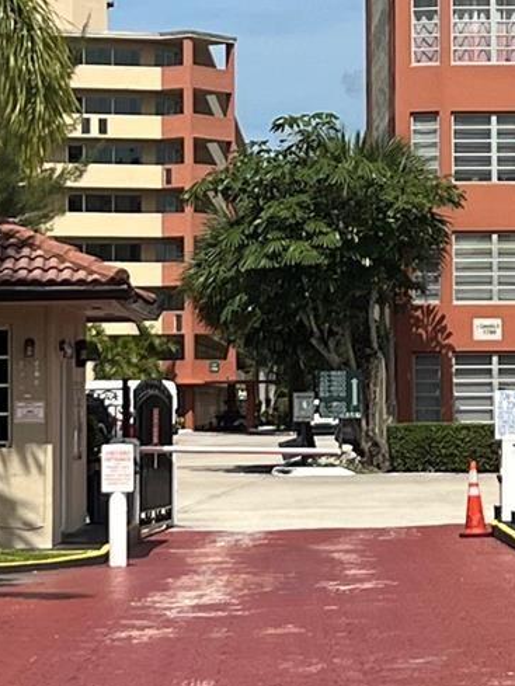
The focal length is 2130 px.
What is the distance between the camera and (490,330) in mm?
57546

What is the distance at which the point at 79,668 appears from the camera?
46.8 ft

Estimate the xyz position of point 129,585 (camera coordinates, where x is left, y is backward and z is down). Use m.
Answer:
(1.26, -21.35, 2.40)

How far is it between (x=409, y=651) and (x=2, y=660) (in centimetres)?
281

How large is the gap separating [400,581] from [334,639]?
5673 mm

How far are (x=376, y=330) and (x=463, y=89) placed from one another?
700 centimetres

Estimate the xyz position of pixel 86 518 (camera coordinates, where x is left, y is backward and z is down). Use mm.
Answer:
(2468, -31168, 2530)

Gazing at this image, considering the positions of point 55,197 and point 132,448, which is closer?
point 132,448

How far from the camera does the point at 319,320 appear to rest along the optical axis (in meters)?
59.4

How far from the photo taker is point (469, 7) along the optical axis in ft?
187

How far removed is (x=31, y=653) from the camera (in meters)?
15.3

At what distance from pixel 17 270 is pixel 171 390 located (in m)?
6.89

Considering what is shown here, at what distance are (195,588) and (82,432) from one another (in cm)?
970

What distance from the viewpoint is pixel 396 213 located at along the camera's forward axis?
181 ft

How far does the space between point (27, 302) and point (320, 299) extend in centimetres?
3261

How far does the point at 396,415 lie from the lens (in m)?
58.1

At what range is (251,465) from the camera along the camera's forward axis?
68780mm

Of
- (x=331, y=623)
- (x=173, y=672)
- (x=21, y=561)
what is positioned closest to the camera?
(x=173, y=672)

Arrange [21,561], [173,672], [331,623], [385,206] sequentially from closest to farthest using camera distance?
[173,672] < [331,623] < [21,561] < [385,206]

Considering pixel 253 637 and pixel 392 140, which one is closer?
pixel 253 637

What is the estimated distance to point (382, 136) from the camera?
2339 inches

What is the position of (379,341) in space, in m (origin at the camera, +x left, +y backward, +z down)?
(-3.34, -58.32, -0.04)

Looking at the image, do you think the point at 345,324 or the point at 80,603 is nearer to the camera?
the point at 80,603
